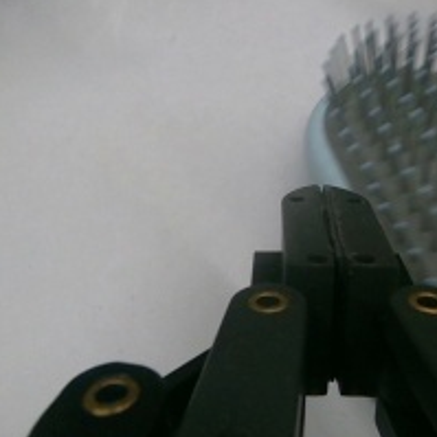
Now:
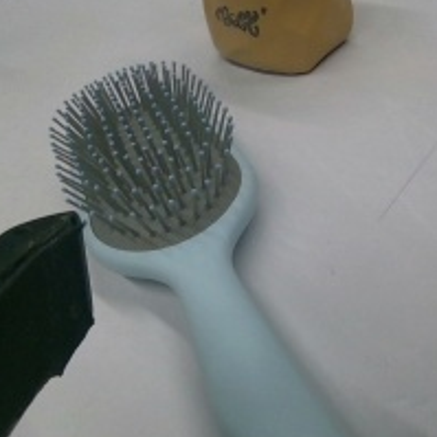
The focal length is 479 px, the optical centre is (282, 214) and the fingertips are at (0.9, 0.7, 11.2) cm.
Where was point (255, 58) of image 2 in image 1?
out of view
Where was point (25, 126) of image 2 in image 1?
[187, 43]
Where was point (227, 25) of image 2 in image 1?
out of view
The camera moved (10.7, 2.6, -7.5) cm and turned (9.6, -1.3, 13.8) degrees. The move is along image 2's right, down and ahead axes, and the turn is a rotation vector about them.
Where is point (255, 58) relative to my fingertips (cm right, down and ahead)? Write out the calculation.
Match in image 1: out of view, so can't triangulate
Depth by eye ≈ 26.5 cm
Right of the camera = (x - centre x) · depth / focal length = (255 - 282) · 26.5 / 479 = -1.5 cm
Down from the camera = (y - centre y) · depth / focal length = (58 - 214) · 26.5 / 479 = -8.6 cm
From the fingertips = (right, down, depth) - fingertips = (-1.5, -8.6, 26.5) - (0.9, 0.7, 11.2) = (-2.4, -9.3, 15.3) cm
Between the fingers? no
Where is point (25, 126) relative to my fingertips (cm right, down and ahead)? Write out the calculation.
Match in image 1: (187, 43)
Lens distortion: small
With the camera's turn undone = (187, 43) rotated by (-9.6, 1.3, -13.8) degrees = (175, 154)
Disparity in x = 175 - 25 = 150 px
Pixels from centre = 175 - 282 = -107 px
Depth = (focal length · move right - pixels from centre · move ahead) / disparity = (479 · 10.7 - (-107) · (-7.5)) / 150 = (5125.3 - 802.5) / 150 = 4322.8 / 150 = 28.8 cm
Right of the camera = (x - centre x) · depth / focal length = (25 - 282) · 28.8 / 479 = -15.5 cm
Down from the camera = (y - centre y) · depth / focal length = (126 - 214) · 28.8 / 479 = -5.3 cm
From the fingertips = (right, down, depth) - fingertips = (-15.5, -5.3, 28.8) - (0.9, 0.7, 11.2) = (-16.4, -6.0, 17.6) cm
Between the fingers? no
